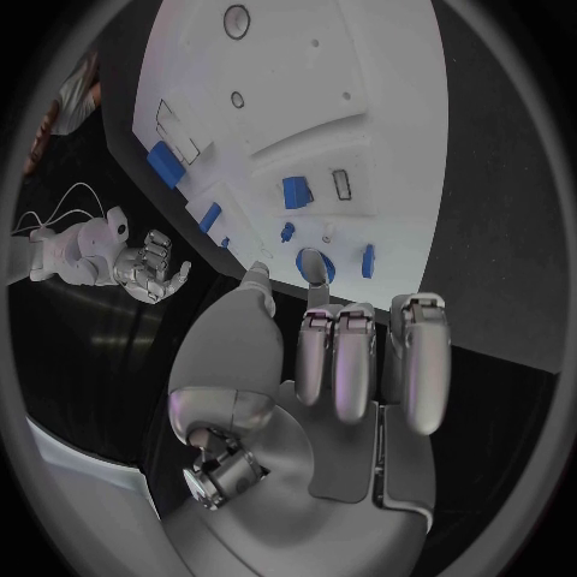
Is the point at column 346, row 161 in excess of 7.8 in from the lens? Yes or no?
No
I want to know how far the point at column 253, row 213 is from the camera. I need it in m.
Around 0.196 m.
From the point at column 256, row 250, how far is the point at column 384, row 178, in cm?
Close to 20.9 cm.
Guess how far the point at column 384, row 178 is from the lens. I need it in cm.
The depth is 8.9 cm.
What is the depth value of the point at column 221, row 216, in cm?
The point at column 221, row 216 sits about 21.6 cm away.
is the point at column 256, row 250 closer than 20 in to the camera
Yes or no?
Yes
